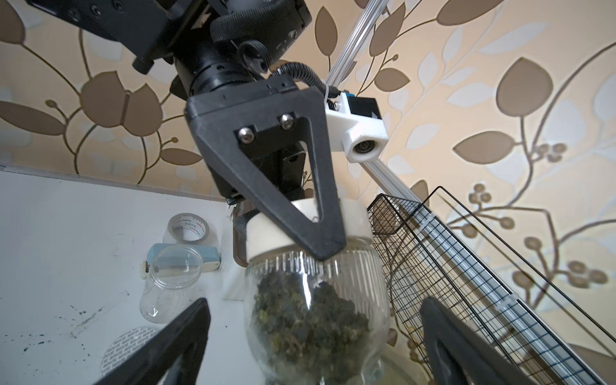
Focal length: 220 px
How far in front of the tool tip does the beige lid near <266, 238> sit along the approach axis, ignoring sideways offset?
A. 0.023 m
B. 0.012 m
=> A
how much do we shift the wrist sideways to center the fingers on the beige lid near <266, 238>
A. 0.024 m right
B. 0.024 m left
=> B
